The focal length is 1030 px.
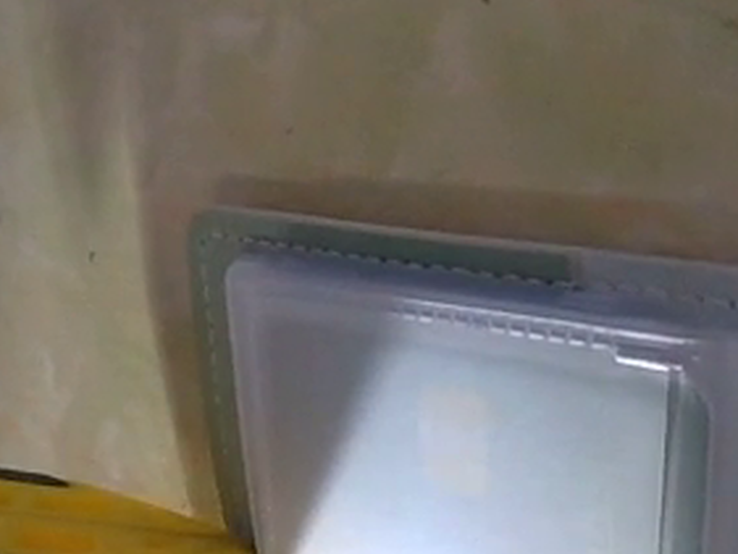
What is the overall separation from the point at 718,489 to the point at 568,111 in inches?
1.57

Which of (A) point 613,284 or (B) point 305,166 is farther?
(B) point 305,166

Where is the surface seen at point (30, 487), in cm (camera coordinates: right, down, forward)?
(-5.1, 3.2, 15.2)

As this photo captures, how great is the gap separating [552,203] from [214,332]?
57mm

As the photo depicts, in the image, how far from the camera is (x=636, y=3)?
0.314 ft

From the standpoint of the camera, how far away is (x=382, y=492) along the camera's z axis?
0.11 metres

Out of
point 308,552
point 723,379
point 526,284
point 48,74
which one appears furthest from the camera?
point 48,74

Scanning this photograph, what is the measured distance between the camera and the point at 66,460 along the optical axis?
184 mm

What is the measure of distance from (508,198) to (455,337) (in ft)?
0.06

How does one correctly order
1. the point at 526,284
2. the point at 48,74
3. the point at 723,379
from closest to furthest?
1. the point at 723,379
2. the point at 526,284
3. the point at 48,74

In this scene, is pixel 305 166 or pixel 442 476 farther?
pixel 305 166

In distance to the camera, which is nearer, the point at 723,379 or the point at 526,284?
the point at 723,379

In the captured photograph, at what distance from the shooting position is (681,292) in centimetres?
9.6

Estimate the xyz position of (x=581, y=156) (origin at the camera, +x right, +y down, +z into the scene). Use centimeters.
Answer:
(2.1, -1.2, 10.2)

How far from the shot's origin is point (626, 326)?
8.8cm

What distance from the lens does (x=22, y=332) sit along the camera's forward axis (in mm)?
186

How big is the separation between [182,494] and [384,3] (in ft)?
0.28

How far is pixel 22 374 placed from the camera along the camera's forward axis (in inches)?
7.44

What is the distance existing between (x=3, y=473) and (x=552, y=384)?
9.7 cm

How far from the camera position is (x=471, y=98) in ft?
0.36

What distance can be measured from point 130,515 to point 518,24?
8.7 centimetres

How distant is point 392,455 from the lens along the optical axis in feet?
0.36

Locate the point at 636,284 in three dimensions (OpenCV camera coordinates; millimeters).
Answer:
(26, 1, 100)
